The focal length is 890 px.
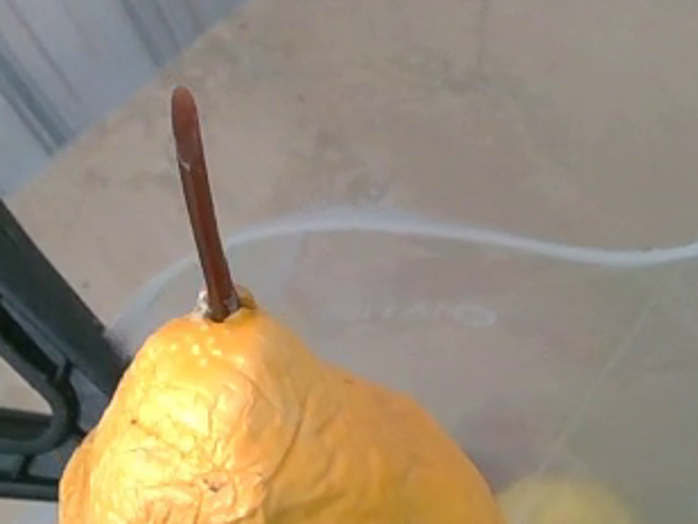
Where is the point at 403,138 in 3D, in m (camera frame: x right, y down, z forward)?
(0.032, -0.075, 0.552)

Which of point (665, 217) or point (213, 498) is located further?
point (665, 217)

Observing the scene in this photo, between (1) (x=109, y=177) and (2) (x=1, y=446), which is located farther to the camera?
(1) (x=109, y=177)

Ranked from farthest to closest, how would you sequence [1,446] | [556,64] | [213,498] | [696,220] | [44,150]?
[44,150] → [556,64] → [696,220] → [1,446] → [213,498]

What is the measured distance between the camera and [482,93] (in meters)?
0.556

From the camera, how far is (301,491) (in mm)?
78

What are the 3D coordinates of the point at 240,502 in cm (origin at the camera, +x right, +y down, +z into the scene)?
(-1.0, 2.1, 7.7)

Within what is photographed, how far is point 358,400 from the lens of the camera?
0.088 metres

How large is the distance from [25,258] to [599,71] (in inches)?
18.72

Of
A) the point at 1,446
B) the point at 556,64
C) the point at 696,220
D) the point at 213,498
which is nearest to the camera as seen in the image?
the point at 213,498

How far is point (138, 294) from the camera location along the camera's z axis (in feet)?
1.759

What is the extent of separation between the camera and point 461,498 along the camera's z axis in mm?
88

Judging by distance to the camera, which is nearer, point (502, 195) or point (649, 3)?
point (502, 195)

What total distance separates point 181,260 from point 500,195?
19.3 centimetres

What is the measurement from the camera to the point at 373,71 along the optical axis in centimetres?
59.3

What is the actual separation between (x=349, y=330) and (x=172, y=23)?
0.364 meters

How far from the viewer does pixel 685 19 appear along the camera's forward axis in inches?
21.59

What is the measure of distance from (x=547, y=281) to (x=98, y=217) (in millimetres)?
295

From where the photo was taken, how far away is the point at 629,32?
0.554 m

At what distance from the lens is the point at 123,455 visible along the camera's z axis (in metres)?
0.082

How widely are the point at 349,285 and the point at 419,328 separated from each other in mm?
50

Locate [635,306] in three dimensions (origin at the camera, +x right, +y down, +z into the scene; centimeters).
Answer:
(14.0, 2.2, 44.9)

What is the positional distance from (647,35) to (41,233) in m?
0.404
